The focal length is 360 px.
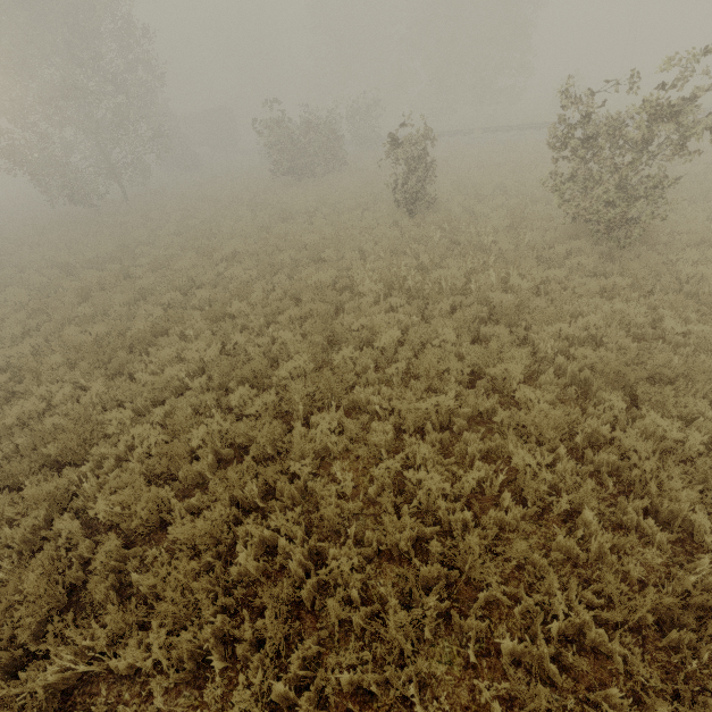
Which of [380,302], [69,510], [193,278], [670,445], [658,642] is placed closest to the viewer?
[658,642]

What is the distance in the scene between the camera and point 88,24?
2085 centimetres

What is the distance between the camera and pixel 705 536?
3.77 m

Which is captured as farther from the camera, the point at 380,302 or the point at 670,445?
the point at 380,302

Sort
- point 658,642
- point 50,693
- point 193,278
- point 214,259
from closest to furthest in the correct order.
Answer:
point 658,642 → point 50,693 → point 193,278 → point 214,259

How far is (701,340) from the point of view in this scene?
610 cm

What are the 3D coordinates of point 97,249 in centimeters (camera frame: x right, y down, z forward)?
(-1195, -493, 1674)

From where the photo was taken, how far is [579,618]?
3.49 m

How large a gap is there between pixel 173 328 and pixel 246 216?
11.1 m

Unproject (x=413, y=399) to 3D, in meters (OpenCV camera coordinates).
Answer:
(0.92, 0.69, 5.81)

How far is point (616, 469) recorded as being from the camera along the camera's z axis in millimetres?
4811

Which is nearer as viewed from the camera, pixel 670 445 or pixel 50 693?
pixel 50 693

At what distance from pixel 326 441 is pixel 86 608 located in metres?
3.51

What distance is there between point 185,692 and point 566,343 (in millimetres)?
7139

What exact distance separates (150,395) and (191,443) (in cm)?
223

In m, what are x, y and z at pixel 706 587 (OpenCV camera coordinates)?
(3.41, 2.25, 3.53)

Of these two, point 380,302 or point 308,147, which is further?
point 308,147

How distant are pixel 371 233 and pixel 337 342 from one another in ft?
22.0

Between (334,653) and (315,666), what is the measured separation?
22 centimetres

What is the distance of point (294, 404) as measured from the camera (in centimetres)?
653

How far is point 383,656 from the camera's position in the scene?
3625 mm
